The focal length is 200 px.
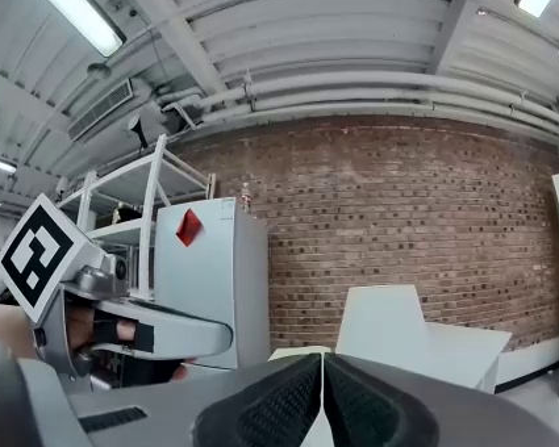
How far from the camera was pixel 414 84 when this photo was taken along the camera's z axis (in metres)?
1.306

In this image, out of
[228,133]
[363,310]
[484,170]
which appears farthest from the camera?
[228,133]

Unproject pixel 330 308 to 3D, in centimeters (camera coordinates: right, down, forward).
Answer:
(36.8, 62.8, 134.6)

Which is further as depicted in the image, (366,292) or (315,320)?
(315,320)

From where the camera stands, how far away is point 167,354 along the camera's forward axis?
116 millimetres

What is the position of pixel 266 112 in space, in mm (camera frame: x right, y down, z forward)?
(-142, -996, 1730)

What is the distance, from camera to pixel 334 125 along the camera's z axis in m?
1.745

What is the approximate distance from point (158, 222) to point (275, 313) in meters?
1.033

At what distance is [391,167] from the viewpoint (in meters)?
1.494

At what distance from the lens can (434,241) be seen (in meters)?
1.241

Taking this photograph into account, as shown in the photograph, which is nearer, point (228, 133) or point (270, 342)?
point (270, 342)

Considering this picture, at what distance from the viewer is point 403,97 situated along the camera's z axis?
54.28 inches

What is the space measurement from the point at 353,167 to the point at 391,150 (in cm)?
39.0

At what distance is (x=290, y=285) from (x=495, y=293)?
1736mm

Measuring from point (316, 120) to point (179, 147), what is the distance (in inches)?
60.75

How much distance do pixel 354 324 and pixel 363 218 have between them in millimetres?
1230

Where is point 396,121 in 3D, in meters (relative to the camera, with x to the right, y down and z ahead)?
(1.046, -1.004, 1.597)

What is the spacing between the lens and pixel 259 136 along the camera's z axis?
193.5cm

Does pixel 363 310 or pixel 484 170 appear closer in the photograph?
pixel 363 310

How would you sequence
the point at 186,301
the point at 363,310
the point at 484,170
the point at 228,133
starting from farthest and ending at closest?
the point at 228,133, the point at 484,170, the point at 186,301, the point at 363,310

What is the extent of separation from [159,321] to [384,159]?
1.815 m

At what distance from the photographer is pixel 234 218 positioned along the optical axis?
102.8 centimetres

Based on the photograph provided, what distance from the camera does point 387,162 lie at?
1516 millimetres
